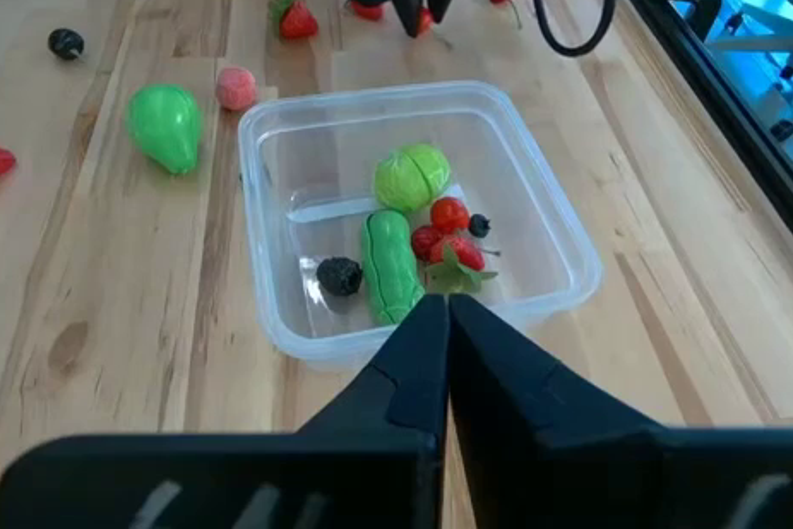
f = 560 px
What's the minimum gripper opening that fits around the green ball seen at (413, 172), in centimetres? ~5.1 centimetres
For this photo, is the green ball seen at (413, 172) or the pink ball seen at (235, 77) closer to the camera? the green ball
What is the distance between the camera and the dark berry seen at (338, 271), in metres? ~0.324 metres
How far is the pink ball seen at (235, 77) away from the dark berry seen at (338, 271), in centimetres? ~18.7 centimetres
